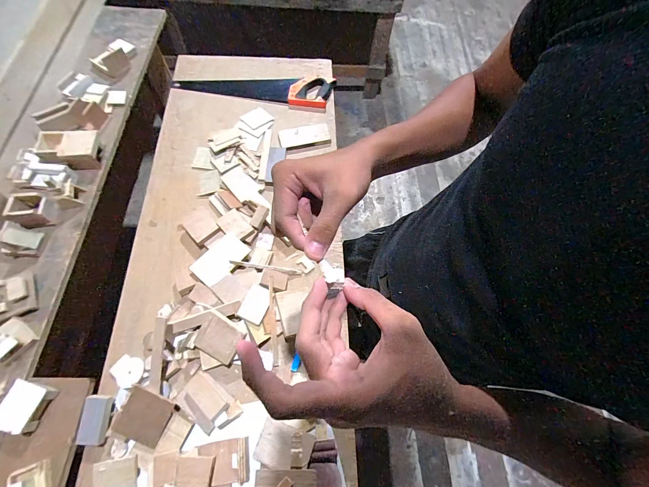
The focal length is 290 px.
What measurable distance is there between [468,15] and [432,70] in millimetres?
564

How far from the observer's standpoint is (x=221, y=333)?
60.2 cm

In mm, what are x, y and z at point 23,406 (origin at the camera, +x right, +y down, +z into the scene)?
(-553, 299, 535)

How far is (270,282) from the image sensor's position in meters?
0.657

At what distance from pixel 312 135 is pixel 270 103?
19.1 cm

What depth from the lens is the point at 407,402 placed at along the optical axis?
0.199 meters

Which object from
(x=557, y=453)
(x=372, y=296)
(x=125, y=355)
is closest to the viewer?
(x=372, y=296)

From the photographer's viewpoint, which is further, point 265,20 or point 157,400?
point 265,20

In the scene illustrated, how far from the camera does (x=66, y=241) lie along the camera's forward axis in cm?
69.7

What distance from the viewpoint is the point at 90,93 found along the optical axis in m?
0.843

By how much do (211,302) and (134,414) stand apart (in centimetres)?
24.1

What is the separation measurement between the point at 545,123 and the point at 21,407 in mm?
925

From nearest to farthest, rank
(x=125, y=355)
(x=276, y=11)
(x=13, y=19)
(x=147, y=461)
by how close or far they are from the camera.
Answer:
(x=147, y=461) → (x=125, y=355) → (x=13, y=19) → (x=276, y=11)

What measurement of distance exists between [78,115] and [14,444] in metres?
0.763

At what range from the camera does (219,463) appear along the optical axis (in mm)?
535

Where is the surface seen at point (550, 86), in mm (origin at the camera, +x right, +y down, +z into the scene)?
(219, -152, 282)

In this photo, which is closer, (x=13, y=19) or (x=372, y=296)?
(x=372, y=296)

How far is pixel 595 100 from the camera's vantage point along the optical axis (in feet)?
0.908

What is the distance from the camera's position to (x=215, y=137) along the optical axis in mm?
837

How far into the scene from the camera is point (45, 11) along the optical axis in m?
0.809

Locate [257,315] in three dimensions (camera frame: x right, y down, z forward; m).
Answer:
(-0.146, 0.155, 0.632)

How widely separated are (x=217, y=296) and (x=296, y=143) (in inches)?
19.31
